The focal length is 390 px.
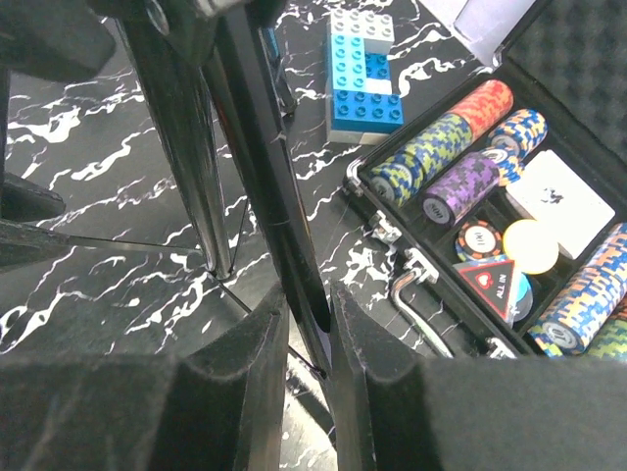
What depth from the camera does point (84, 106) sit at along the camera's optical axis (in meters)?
0.346

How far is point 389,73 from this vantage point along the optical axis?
39.1 centimetres

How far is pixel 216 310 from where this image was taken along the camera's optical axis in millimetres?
309

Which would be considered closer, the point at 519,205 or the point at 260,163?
the point at 260,163

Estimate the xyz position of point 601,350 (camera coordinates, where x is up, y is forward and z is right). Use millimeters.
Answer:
(-90, 308, 233)

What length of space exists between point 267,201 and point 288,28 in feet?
1.270

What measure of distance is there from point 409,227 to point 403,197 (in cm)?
2.7

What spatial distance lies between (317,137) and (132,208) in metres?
0.180

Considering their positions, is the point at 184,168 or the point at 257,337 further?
the point at 184,168

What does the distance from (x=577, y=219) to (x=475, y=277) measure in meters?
0.125

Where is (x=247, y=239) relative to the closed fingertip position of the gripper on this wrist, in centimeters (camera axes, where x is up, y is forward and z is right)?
(1.9, 18.2, -5.6)

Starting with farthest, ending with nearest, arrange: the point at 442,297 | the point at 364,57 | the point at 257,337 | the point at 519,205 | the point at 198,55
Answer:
the point at 364,57 → the point at 519,205 → the point at 442,297 → the point at 257,337 → the point at 198,55

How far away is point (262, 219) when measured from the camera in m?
0.098

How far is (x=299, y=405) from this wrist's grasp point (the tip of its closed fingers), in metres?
0.183

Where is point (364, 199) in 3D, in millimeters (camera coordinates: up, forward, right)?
(34, 327, 43)

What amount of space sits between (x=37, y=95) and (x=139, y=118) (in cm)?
9.1

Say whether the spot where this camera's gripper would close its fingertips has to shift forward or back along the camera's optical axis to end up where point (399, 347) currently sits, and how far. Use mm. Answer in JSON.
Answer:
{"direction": "back", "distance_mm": 66}

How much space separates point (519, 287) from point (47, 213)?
0.348 metres

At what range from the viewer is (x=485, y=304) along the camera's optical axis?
301 mm

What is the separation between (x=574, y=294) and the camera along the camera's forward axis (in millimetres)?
319

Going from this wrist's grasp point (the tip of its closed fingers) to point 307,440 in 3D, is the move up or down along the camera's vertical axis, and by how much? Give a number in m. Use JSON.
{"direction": "down", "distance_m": 0.132}

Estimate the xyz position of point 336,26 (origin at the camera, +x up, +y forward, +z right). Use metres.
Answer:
(0.204, 0.365, 0.022)

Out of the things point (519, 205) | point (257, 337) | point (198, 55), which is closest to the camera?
point (198, 55)

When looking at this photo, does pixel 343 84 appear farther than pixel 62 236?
Yes

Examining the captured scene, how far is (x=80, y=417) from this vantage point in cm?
3.1

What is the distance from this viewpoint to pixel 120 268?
30.7cm

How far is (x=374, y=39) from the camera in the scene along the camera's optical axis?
375 millimetres
